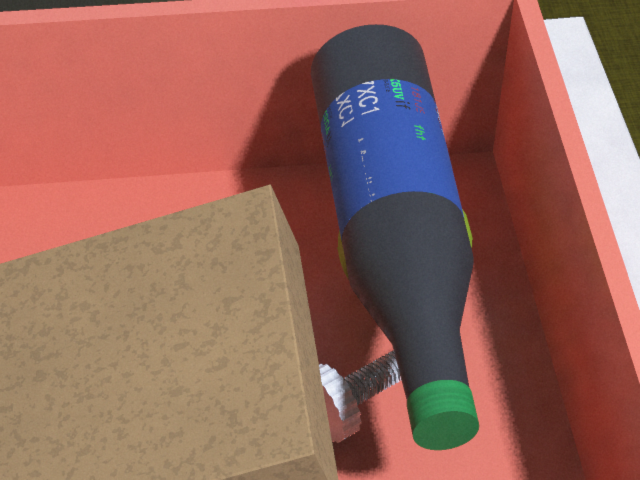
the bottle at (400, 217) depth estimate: 34.4in
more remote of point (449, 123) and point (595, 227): point (449, 123)
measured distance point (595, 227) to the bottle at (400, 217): 3.7in
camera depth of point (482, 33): 40.1in
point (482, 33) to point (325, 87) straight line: 4.5in
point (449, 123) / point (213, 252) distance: 10.3in
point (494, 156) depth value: 42.6in
